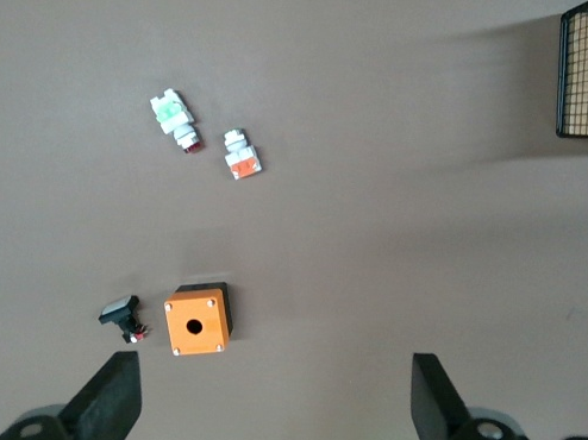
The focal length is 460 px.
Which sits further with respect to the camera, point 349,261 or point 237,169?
point 349,261

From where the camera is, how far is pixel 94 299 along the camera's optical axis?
68.8 centimetres

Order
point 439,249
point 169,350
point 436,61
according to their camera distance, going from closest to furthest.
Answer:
point 436,61 < point 439,249 < point 169,350

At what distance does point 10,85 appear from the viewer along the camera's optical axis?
2.066ft

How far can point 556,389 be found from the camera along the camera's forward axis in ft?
2.209

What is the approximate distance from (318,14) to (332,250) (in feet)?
1.035

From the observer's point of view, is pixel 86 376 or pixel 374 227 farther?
pixel 86 376

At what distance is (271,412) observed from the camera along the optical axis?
2.326ft

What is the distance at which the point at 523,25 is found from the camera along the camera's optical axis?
1.883ft

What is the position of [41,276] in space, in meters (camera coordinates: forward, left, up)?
(0.685, 0.371, -0.083)

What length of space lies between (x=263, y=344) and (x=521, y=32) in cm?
55.4

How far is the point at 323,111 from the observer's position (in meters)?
0.612

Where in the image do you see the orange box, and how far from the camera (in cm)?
(195, 320), 62.6 cm

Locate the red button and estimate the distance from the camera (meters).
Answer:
(174,119), 0.600 meters

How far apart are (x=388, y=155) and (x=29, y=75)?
50.1cm

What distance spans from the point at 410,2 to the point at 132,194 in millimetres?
453

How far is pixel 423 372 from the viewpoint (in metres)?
0.136

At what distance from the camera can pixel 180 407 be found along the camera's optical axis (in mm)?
717

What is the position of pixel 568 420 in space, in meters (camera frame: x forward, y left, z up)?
(0.682, -0.410, -0.299)
